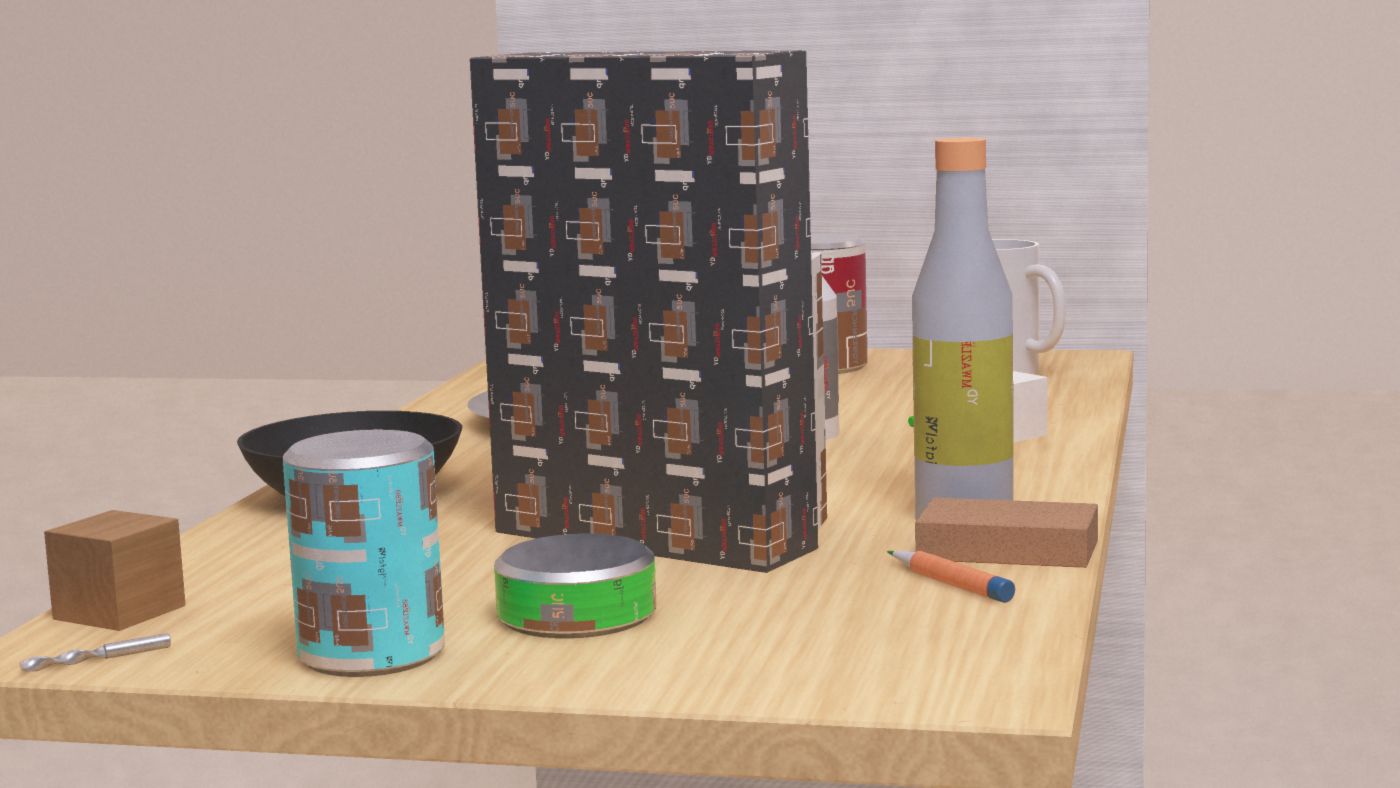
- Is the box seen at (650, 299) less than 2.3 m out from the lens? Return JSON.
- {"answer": true}
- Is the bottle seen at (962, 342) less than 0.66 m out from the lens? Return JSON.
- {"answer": false}
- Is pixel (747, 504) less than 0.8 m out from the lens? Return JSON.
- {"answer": false}
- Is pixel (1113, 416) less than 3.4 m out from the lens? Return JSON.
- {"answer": true}
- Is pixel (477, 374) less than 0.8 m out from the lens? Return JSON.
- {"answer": false}
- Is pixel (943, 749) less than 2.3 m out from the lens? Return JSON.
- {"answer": true}
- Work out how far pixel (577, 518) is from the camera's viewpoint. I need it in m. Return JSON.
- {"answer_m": 1.27}
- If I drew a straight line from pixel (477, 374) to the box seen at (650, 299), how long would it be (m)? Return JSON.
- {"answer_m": 0.64}
